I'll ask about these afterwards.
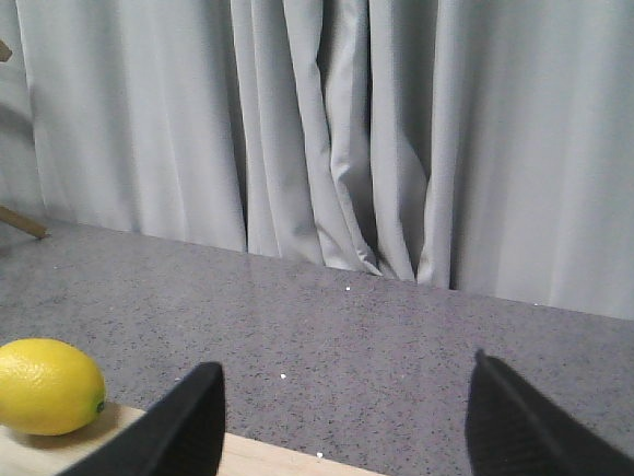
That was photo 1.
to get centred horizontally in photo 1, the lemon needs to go right.
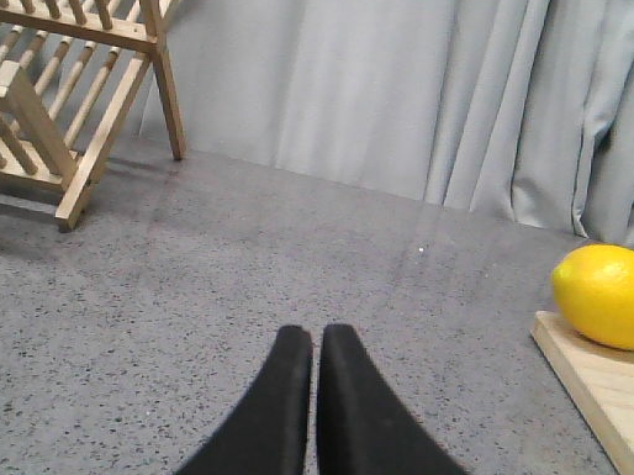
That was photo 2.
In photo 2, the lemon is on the right.
